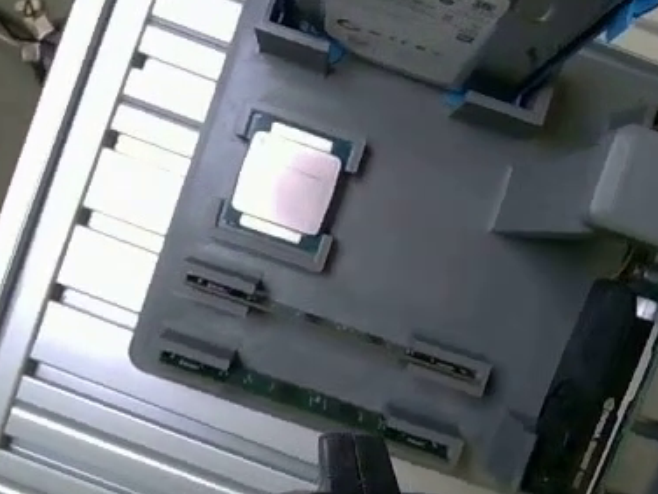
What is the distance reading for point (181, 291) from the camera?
302 millimetres

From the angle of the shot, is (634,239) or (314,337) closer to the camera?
(634,239)

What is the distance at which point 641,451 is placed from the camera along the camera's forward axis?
342 millimetres

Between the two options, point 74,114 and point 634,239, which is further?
point 74,114

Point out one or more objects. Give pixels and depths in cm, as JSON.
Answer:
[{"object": "gray holder tray", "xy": [440, 274], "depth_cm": 32.6}, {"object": "ram", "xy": [326, 402], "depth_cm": 32.0}]

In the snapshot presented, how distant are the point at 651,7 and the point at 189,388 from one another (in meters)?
0.25

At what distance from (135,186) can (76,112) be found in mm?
48

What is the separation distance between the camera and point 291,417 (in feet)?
1.08

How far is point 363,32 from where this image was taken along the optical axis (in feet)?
0.92

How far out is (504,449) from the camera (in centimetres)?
31.3

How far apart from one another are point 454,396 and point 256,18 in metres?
0.20

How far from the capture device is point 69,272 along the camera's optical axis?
33.2cm

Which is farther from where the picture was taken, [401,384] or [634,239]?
[401,384]

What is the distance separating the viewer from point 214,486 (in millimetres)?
335

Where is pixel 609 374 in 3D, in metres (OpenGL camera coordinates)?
(0.104, -0.047, -0.258)

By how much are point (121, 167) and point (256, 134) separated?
71 mm

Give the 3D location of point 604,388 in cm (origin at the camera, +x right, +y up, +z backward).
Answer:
(10.2, -5.2, -25.8)

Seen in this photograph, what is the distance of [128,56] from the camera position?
13.03 inches
